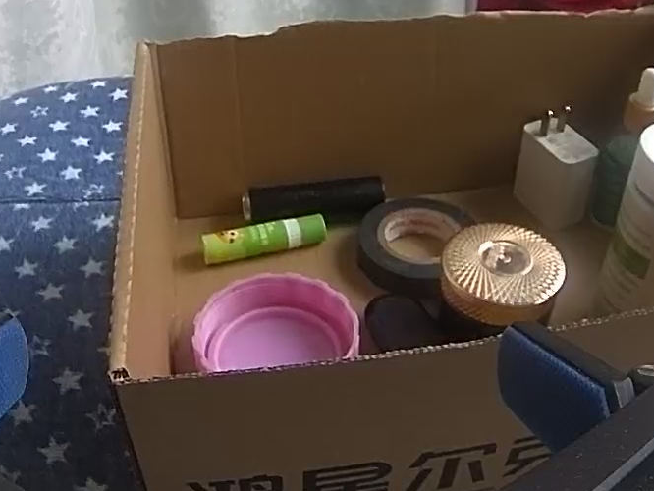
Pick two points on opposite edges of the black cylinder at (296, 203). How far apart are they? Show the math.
Physical span ≈ 7.6 cm
Endpoints: (248, 208), (385, 196)
Apparent span = √((385 − 248)² + (208 − 196)²) = 138 px
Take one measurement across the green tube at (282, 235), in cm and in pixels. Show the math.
Physical span ≈ 6.7 cm
Endpoints: (201, 252), (326, 226)
Apparent span = √((326 − 201)² + (252 − 226)²) = 128 px
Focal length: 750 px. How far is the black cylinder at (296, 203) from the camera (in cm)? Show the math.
Depth = focal length × physical span / apparent span = 750 × 7.6 / 138 = 41.3 cm
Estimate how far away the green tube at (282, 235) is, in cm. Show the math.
Depth = focal length × physical span / apparent span = 750 × 6.7 / 128 = 39.3 cm
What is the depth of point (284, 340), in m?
0.338
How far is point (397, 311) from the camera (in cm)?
34.1
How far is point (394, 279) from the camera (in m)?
0.361
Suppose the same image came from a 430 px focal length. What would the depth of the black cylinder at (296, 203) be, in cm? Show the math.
Depth = focal length × physical span / apparent span = 430 × 7.6 / 138 = 23.7 cm
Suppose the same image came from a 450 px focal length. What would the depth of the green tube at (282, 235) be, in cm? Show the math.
Depth = focal length × physical span / apparent span = 450 × 6.7 / 128 = 23.6 cm
